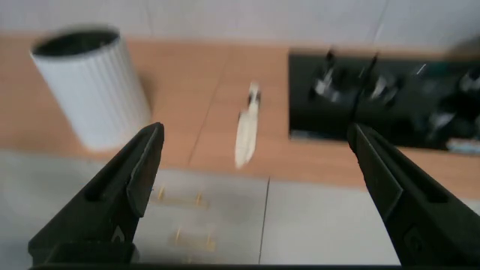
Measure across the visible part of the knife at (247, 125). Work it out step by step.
Real span: about 3.9 cm
Edge pixels: (238, 124), (256, 126)
Apparent span = sqrt((256 - 238)^2 + (126 - 124)^2) = 18 px
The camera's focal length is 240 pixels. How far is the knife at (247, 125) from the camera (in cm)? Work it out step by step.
Distance from the camera = focal length * real span / apparent span = 240 * 3.9 / 18 = 52.0 cm
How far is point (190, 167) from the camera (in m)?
0.47
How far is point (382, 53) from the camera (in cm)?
79.3
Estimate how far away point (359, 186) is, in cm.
43.7
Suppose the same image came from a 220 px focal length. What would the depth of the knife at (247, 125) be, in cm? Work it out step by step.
Distance from the camera = focal length * real span / apparent span = 220 * 3.9 / 18 = 47.7 cm
